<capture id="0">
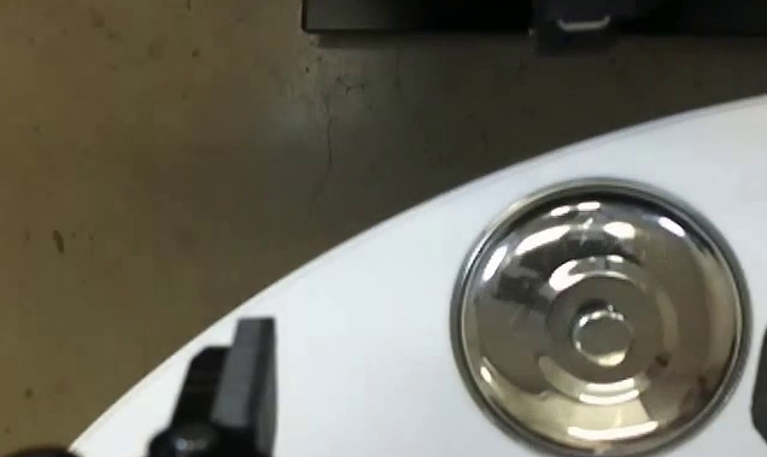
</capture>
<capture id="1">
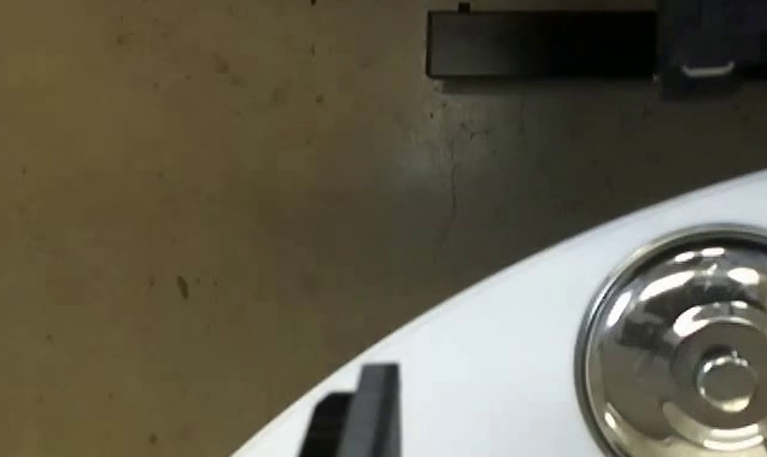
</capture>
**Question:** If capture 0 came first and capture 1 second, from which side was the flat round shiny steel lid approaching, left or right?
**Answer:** left

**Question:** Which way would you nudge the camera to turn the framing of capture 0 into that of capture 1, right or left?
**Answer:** left

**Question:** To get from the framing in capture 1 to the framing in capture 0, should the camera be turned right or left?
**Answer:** right

